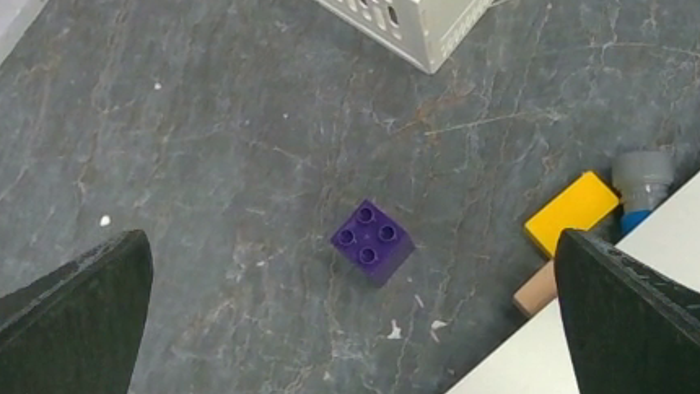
With the origin at the small purple brick at (371, 240) and x increasing to the left in the image, is the yellow brick at (586, 201)'s x coordinate negative or positive? Answer: negative
If you pull the yellow brick at (586, 201) toward the centre of the photo, on which side of it are you, right or left? Answer: left
